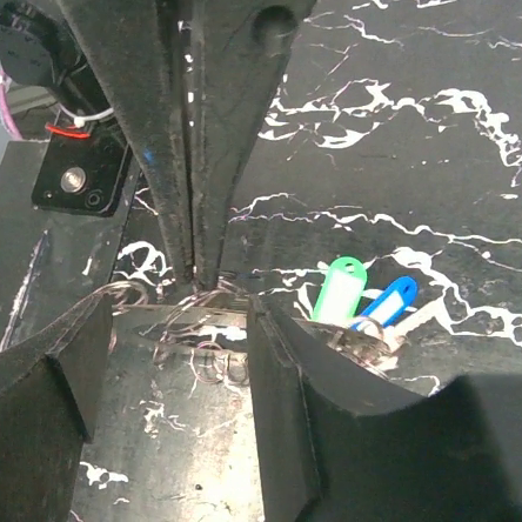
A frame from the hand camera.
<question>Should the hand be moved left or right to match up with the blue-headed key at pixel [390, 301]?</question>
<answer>Right</answer>
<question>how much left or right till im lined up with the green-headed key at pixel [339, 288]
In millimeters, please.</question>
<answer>Right by 86mm</answer>
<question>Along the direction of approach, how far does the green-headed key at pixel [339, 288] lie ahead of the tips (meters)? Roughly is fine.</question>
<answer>~0.08m</answer>
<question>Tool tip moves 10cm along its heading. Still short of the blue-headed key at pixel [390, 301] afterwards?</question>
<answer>No</answer>
